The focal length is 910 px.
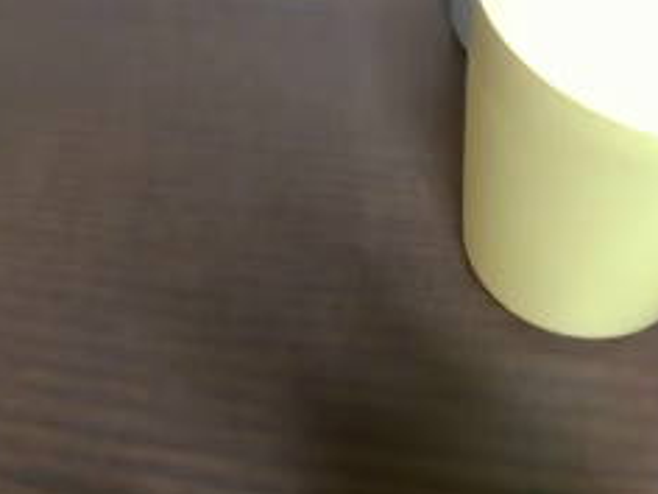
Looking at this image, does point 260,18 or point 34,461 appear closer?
point 34,461

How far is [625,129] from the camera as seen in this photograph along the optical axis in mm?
145

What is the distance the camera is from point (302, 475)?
0.641 ft

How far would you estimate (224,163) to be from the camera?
24.6 centimetres

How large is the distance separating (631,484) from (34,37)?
0.674 feet

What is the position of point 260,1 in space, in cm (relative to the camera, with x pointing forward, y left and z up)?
(28.2, 2.1, 7.4)

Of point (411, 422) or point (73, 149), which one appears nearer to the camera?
point (411, 422)

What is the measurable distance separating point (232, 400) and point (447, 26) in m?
0.137

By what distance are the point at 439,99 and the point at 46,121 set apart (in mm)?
110

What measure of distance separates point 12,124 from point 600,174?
166 millimetres

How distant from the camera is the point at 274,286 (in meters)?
0.224

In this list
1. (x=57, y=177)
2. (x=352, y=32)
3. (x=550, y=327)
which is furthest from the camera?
(x=352, y=32)

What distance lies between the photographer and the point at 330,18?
279mm

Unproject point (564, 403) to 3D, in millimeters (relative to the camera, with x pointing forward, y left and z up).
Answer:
(207, -54, -36)

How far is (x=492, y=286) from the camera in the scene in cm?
21.9

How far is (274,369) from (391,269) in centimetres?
4.0

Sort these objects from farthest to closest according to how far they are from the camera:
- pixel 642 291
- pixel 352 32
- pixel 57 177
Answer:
pixel 352 32, pixel 57 177, pixel 642 291

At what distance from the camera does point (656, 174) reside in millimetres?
152

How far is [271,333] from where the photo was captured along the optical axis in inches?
8.50

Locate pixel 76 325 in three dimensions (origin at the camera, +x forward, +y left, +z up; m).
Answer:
(0.216, 0.061, -0.019)

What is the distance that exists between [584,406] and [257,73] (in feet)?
0.429

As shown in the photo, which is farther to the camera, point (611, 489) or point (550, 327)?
point (550, 327)

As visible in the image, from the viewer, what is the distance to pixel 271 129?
25.3cm
